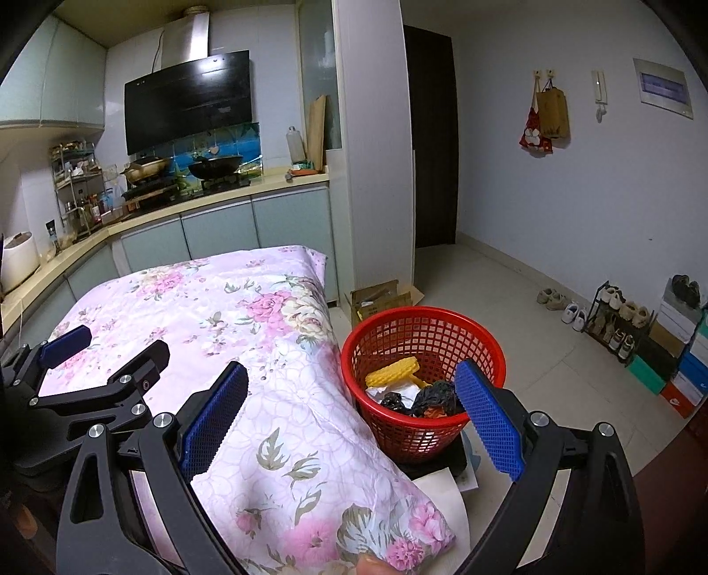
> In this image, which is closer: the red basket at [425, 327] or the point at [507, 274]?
the red basket at [425, 327]
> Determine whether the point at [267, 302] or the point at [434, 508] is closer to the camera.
the point at [434, 508]
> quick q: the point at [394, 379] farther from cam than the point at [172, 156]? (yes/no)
no
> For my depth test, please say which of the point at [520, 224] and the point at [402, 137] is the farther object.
the point at [520, 224]
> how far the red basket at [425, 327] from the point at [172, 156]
180.6 cm
